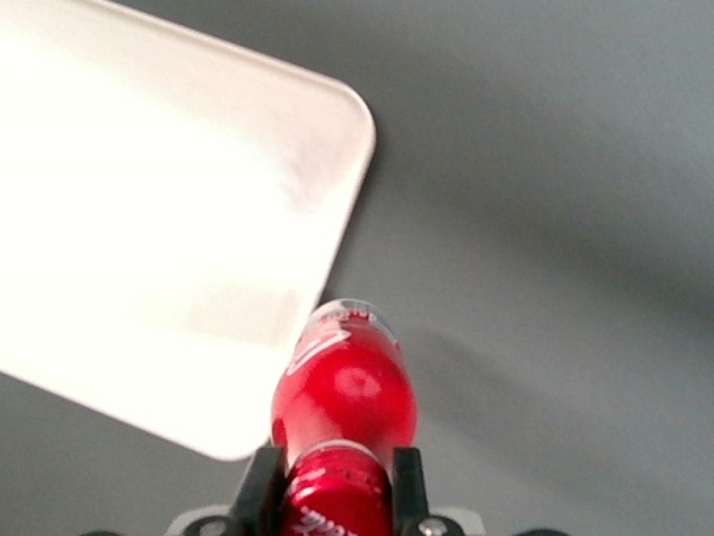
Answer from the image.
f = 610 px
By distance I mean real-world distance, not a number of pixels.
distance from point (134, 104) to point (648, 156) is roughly 34 cm
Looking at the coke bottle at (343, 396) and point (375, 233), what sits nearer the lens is the coke bottle at (343, 396).
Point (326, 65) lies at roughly 40 cm from the camera.
